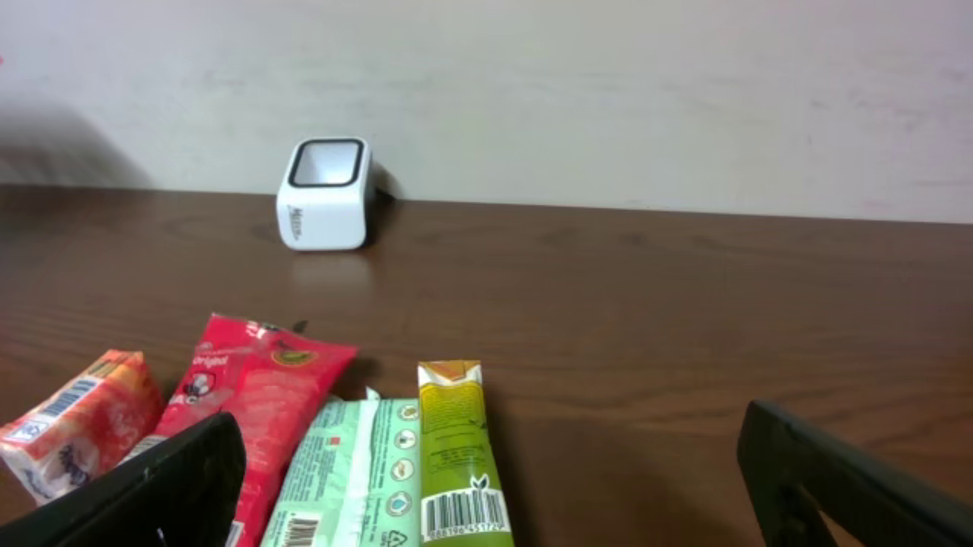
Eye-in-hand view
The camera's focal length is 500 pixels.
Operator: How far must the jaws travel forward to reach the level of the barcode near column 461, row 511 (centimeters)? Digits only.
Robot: 6.9
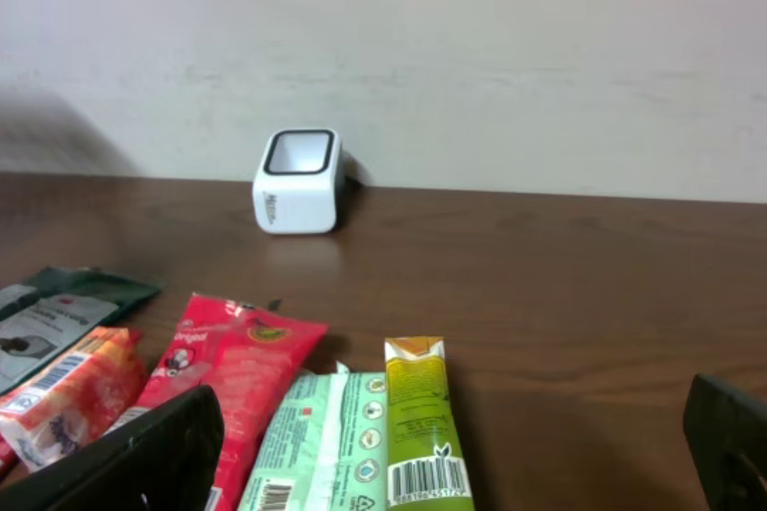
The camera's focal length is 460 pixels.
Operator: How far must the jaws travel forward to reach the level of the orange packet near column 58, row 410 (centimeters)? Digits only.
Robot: 12.1
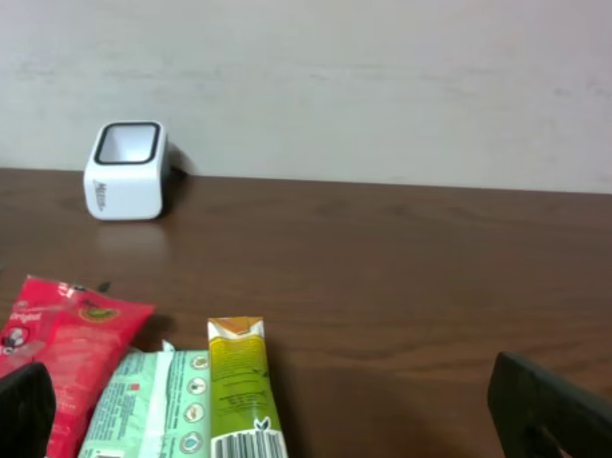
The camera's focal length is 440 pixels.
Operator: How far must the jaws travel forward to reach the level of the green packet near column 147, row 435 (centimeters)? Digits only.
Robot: 10.5
